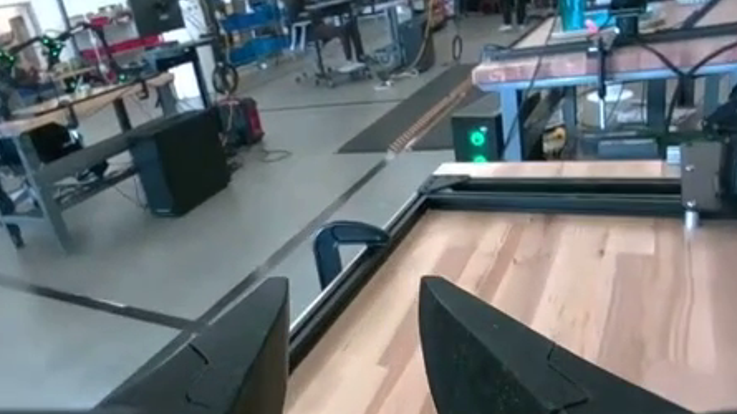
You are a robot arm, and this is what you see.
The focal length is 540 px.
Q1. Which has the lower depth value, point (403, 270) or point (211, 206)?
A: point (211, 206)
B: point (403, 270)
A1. B

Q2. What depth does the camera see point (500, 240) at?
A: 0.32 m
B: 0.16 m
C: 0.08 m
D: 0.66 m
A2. D

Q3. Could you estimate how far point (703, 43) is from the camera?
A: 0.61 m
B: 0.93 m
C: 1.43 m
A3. C

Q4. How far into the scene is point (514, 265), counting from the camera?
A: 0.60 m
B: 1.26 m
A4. A

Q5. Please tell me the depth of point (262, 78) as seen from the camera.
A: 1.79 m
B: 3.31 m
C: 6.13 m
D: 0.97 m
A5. C

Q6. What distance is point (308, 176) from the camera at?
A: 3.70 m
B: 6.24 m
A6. A

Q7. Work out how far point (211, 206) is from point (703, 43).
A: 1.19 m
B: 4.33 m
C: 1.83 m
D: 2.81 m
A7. D

